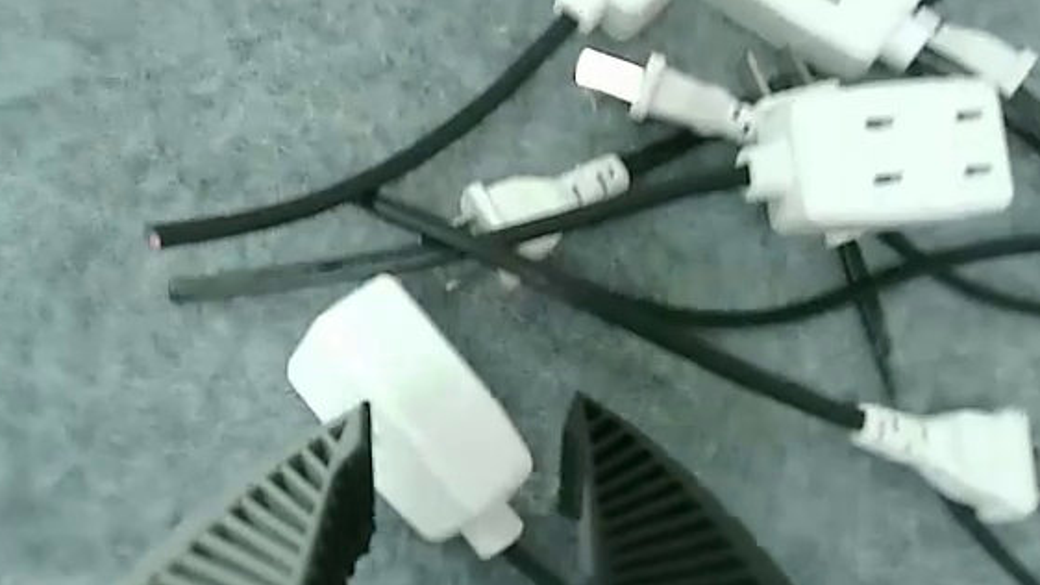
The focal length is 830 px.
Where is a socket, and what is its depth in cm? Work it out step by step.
Location: (396, 382)
Endpoints: (327, 310), (515, 541)
Span in the image = sqrt((515 - 327)^2 + (541 - 310)^2) = 298 px
Real span ≈ 5.9 cm
Distance = focal length * real span / span in the image = 830 * 5.9 / 298 = 16.4 cm
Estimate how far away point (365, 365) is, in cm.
15.9
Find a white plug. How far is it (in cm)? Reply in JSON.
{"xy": [952, 454], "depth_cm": 18.5}
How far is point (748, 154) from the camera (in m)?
0.187
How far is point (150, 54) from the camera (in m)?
0.207
